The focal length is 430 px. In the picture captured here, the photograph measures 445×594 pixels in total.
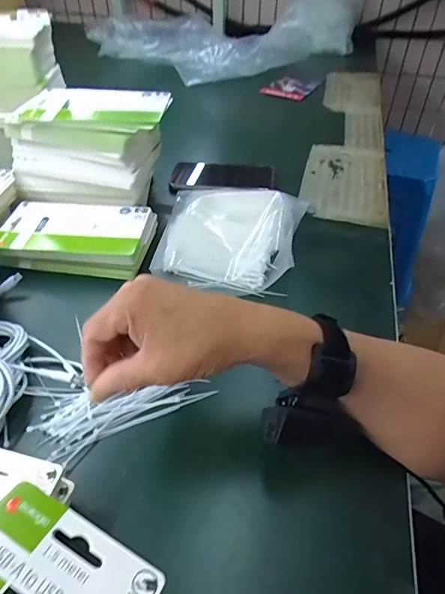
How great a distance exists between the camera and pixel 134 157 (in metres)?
0.556

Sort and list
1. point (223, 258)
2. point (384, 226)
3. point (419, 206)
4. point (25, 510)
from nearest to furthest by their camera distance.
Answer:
point (25, 510), point (223, 258), point (384, 226), point (419, 206)

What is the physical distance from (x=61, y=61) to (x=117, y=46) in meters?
0.148

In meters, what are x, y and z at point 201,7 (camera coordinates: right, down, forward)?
(-0.063, -0.857, 1.265)

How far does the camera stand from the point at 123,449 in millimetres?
376

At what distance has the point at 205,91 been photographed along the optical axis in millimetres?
1043

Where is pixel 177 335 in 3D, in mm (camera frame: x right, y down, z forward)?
(-31, 27, 297)

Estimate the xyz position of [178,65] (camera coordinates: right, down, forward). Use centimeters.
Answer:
(-10.6, -56.0, 103.3)

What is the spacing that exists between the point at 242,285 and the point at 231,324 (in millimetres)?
198

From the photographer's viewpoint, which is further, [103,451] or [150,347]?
[103,451]

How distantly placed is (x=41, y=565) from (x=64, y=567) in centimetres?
1.1

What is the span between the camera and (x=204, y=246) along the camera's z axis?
1.703 ft

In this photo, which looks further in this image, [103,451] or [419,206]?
[419,206]

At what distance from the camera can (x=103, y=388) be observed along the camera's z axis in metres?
0.315

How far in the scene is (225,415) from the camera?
16.23 inches

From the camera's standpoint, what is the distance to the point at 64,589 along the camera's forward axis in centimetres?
21.4

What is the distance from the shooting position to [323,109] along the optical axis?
2.971ft

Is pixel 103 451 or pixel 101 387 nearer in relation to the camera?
pixel 101 387

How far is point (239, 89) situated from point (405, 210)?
0.570m

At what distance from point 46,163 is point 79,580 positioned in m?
0.510

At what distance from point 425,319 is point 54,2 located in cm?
157.3

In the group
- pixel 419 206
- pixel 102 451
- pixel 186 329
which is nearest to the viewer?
pixel 186 329

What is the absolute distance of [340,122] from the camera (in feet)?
2.870
